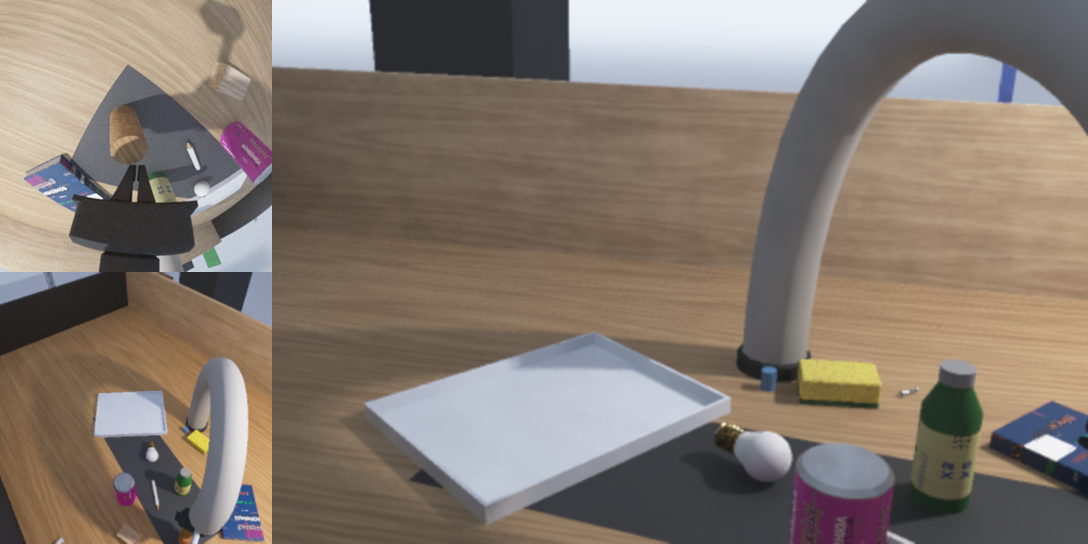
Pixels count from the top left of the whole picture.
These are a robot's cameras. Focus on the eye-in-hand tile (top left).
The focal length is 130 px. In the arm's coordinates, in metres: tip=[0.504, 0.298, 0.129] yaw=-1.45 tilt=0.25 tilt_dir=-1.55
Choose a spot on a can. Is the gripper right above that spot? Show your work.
Can: at (249, 152)
Where the gripper would land: (129, 130)
Gap right in the image ≈ 0.186 m
Gap up in the image ≈ -0.021 m
Image right, in the arm's axes = (cos(yaw), sin(yaw)) = (cos(-1.45), sin(-1.45)) = (0.121, -0.993)
Image up, in the arm's axes = (-sin(yaw), cos(yaw)) = (0.993, 0.121)
Move = gap right × image right + gap up × image up = 0.186 × (0.121, -0.993) + (-0.021) × (0.993, 0.121) = (0.002, -0.187) m
New position = tip + move = (0.504, 0.298) + (0.002, -0.187) = (0.506, 0.111) m
Length of the move = √(0.002² + (-0.187)²) = 0.187 m
Lined up (within 0.02 m)? 0.187 ≥ 0.02, so no
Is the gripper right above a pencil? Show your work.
Pencil: at (193, 156)
Where the gripper would land: (129, 130)
Gap right in the image ≈ 0.116 m
Gap up in the image ≈ -0.071 m
Image right, in the arm's axes = (cos(yaw), sin(yaw)) = (cos(-1.45), sin(-1.45)) = (0.121, -0.993)
Image up, in the arm's axes = (-sin(yaw), cos(yaw)) = (0.993, 0.121)
Move = gap right × image right + gap up × image up = 0.116 × (0.121, -0.993) + (-0.071) × (0.993, 0.121) = (-0.056, -0.124) m
New position = tip + move = (0.504, 0.298) + (-0.056, -0.124) = (0.448, 0.174) m
Length of the move = √((-0.056)² + (-0.124)²) = 0.136 m
Lined up (within 0.02 m)? 0.136 ≥ 0.02, so no
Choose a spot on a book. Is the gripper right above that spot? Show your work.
Book: at (62, 182)
Where the gripper would land: (129, 130)
Gap right in the image ≈ -0.132 m
Gap up in the image ≈ -0.078 m
Image right, in the arm's axes = (cos(yaw), sin(yaw)) = (cos(-1.45), sin(-1.45)) = (0.121, -0.993)
Image up, in the arm's axes = (-sin(yaw), cos(yaw)) = (0.993, 0.121)
Move = gap right × image right + gap up × image up = -0.132 × (0.121, -0.993) + (-0.078) × (0.993, 0.121) = (-0.093, 0.122) m
New position = tip + move = (0.504, 0.298) + (-0.093, 0.122) = (0.411, 0.420) m
Length of the move = √((-0.093)² + 0.122²) = 0.153 m
Lined up (within 0.02 m)? 0.153 ≥ 0.02, so no
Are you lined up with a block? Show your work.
Block: at (228, 81)
Where the gripper would land: (129, 130)
Gap right in the image ≈ 0.134 m
Gap up in the image ≈ 0.078 m
Image right, in the arm's axes = (cos(yaw), sin(yaw)) = (cos(-1.45), sin(-1.45)) = (0.121, -0.993)
Image up, in the arm's axes = (-sin(yaw), cos(yaw)) = (0.993, 0.121)
Move = gap right × image right + gap up × image up = 0.134 × (0.121, -0.993) + 0.078 × (0.993, 0.121) = (0.094, -0.124) m
New position = tip + move = (0.504, 0.298) + (0.094, -0.124) = (0.598, 0.174) m
Length of the move = √(0.094² + (-0.124)²) = 0.156 m
Lined up (within 0.02 m)? 0.156 ≥ 0.02, so no
